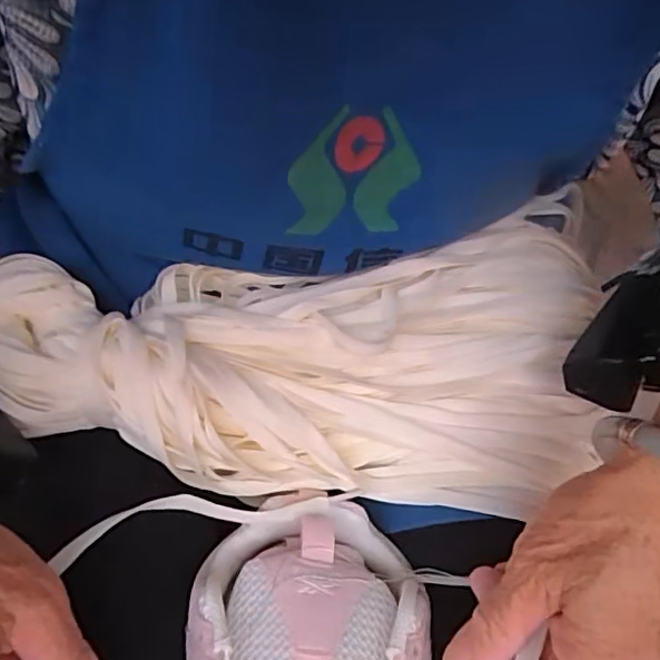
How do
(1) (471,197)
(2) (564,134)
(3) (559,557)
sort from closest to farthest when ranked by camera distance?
(3) (559,557) < (2) (564,134) < (1) (471,197)

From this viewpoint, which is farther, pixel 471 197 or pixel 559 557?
pixel 471 197

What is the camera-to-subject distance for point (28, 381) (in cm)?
29.9

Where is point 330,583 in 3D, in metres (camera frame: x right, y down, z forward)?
(0.000, 0.113, 0.276)

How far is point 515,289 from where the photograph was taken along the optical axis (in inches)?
13.68

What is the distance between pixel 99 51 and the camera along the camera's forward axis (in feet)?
0.787

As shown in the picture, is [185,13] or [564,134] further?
[564,134]

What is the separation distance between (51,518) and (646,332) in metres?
0.309

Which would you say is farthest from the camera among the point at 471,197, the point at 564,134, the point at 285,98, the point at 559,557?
the point at 471,197

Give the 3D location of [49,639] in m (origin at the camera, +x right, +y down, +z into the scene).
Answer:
(-0.101, 0.111, 0.216)

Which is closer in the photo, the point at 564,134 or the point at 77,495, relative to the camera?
the point at 564,134

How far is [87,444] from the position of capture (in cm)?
34.6

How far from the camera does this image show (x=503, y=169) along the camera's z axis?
1.046 feet

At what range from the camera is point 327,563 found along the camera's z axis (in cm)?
28.3

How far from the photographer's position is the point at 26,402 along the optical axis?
0.298 m

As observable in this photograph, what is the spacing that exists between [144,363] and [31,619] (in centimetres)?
12.2

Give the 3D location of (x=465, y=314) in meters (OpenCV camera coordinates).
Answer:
(0.072, -0.008, 0.339)

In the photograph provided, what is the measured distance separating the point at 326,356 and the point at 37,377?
0.143 m

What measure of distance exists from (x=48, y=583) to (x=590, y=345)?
25.8 cm

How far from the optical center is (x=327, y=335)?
12.62 inches

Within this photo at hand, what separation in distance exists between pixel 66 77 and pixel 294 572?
0.229m

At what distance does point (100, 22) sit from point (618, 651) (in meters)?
0.280

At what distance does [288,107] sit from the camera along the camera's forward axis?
26.1cm
